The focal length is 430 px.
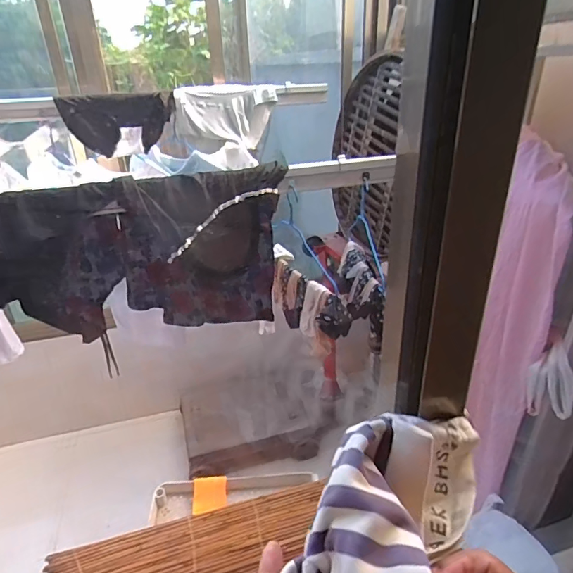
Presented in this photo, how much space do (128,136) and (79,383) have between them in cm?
152.0

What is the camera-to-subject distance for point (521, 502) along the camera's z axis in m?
0.91

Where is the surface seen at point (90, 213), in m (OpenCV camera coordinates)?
(-0.398, -0.148, 0.877)

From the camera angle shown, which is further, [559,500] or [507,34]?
[559,500]

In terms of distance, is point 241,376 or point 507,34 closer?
point 507,34

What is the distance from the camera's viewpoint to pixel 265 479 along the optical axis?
918 mm

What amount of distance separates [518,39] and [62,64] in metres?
1.98

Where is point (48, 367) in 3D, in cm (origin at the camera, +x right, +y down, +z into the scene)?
(-127.1, 43.0, 230.3)

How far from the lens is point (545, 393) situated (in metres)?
0.91

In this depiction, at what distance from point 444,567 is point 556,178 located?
0.93 metres

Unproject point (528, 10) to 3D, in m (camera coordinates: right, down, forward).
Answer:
(0.136, -0.156, 0.244)

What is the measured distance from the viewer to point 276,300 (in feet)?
3.99

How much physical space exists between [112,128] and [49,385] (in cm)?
154.4

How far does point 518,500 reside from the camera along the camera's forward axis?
2.993ft

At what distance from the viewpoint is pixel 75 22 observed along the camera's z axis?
1.71 m

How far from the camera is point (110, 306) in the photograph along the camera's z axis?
1.74 metres

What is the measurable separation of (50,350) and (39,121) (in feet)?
3.93

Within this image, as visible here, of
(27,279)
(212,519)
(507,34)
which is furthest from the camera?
(27,279)

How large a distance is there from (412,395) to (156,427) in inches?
93.69

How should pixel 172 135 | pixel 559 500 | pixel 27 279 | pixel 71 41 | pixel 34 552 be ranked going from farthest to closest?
pixel 34 552 → pixel 71 41 → pixel 172 135 → pixel 559 500 → pixel 27 279

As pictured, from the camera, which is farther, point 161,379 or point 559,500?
point 161,379

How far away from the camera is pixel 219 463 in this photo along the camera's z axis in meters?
2.10

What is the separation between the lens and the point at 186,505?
0.88 m
